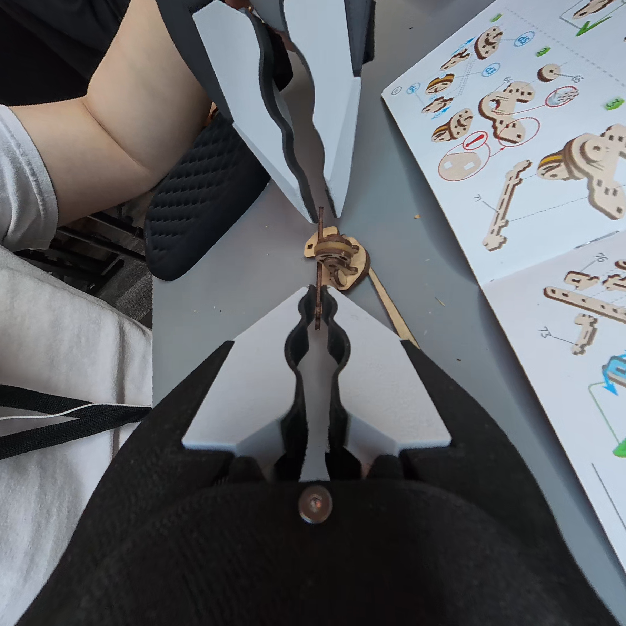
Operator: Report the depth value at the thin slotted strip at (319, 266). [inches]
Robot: 6.3 in
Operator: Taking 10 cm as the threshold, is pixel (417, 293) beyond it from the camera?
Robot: yes
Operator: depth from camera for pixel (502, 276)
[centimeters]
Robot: 11.7 cm
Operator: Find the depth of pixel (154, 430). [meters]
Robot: 0.068 m
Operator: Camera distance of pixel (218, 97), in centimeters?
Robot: 13.6 cm
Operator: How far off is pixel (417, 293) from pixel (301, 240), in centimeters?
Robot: 9.3 cm
